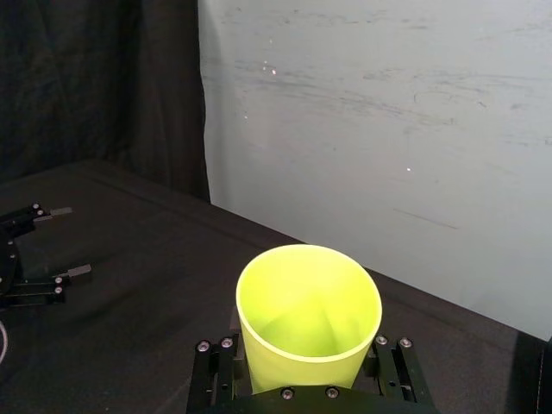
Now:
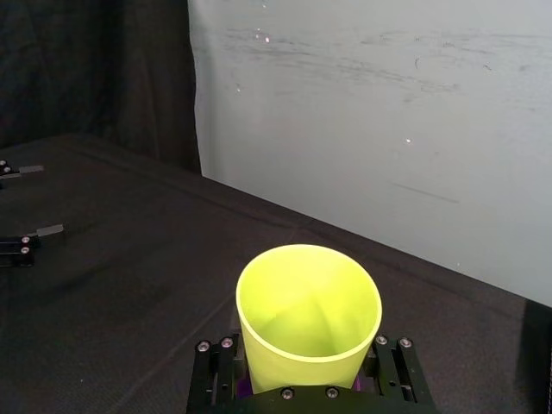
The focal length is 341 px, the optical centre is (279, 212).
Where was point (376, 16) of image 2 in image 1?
[377, 54]
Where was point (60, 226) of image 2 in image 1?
[88, 266]
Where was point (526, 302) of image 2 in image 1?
[518, 334]
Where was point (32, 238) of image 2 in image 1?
[64, 278]
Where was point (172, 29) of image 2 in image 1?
[183, 62]
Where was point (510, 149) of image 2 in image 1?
[505, 180]
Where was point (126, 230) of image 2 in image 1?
[142, 260]
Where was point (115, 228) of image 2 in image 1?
[131, 259]
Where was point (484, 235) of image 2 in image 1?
[483, 260]
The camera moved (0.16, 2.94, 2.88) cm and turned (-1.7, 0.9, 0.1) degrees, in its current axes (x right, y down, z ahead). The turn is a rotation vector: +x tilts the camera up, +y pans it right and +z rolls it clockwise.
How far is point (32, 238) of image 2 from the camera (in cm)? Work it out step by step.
In image 1: (64, 278)
Lens distortion: small
Without the rotation = (64, 278) rotated by (1.7, -0.9, -0.1) degrees = (58, 269)
Parallax in y = 269 − 238 = 31 px
Pixels from centre = 269 − 212 = 57 px
Depth = (focal length × move down − pixels from centre × move ahead) ÷ parallax = (341 × 2.94 − 57 × 2.88) ÷ 31 = (1002.54 − 164.16) ÷ 31 = 838.38 ÷ 31 = 27.0 cm
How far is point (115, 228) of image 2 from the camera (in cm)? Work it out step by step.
In image 1: (131, 259)
Lens distortion: small
Without the rotation = (131, 259) rotated by (1.7, -0.9, -0.1) degrees = (125, 249)
Parallax in y = 249 − 228 = 21 px
Pixels from centre = 249 − 212 = 37 px
Depth = (focal length × move down − pixels from centre × move ahead) ÷ parallax = (341 × 2.94 − 37 × 2.88) ÷ 21 = (1002.54 − 106.56) ÷ 21 = 895.98 ÷ 21 = 42.7 cm
